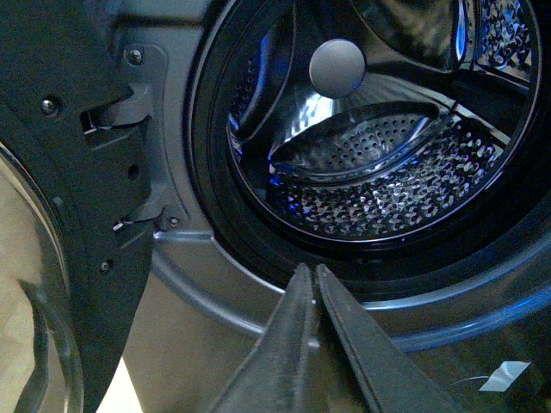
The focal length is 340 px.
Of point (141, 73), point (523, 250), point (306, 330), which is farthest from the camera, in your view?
point (523, 250)

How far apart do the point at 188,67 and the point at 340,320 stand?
20.7 cm

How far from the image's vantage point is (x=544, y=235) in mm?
316

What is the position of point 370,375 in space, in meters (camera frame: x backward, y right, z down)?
(-0.061, 0.017, 0.029)

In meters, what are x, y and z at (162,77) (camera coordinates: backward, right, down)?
(-0.227, -0.075, -0.089)

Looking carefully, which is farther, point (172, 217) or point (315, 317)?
point (172, 217)

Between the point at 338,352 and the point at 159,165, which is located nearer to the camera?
the point at 338,352

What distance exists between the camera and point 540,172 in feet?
1.086

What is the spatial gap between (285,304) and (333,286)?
0.56 inches

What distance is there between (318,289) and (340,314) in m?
0.015

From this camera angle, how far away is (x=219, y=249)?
0.301 metres

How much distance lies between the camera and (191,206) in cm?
28.1

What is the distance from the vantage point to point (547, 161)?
326mm

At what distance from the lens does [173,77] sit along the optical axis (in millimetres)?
229

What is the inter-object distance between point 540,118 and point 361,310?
0.351 meters

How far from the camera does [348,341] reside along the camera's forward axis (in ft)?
0.229

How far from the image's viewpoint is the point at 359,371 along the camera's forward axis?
64 mm
